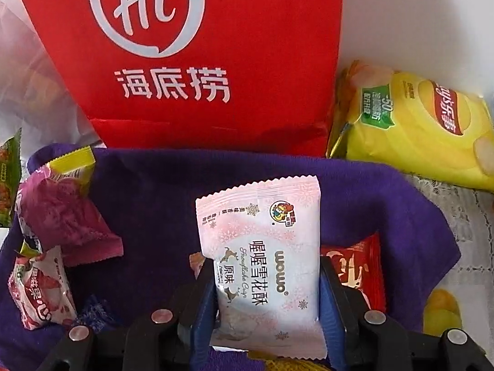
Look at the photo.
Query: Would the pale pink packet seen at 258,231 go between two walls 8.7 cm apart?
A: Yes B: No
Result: A
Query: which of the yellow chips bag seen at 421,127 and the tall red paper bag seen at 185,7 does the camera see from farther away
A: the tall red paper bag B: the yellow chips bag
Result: B
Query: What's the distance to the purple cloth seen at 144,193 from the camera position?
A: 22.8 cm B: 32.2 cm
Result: A
